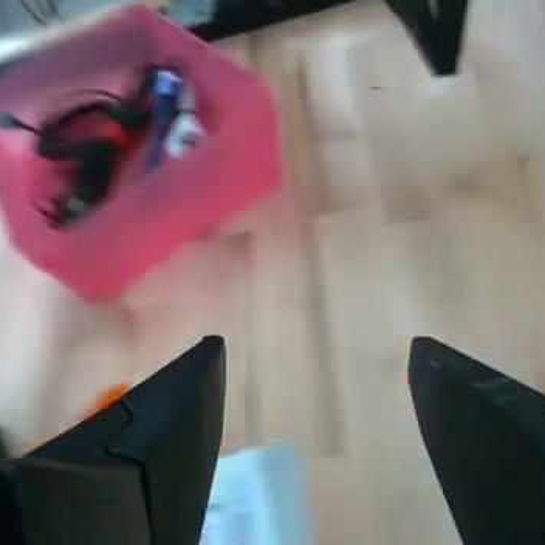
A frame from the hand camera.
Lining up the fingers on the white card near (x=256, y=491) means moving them 1.9 centimeters left and 13.0 centimeters down.
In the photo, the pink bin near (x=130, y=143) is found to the left of the gripper.
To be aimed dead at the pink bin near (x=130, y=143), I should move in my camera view up.
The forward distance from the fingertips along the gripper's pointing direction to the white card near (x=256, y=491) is 9.7 centimeters.
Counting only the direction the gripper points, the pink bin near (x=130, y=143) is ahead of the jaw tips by 34.3 centimeters.
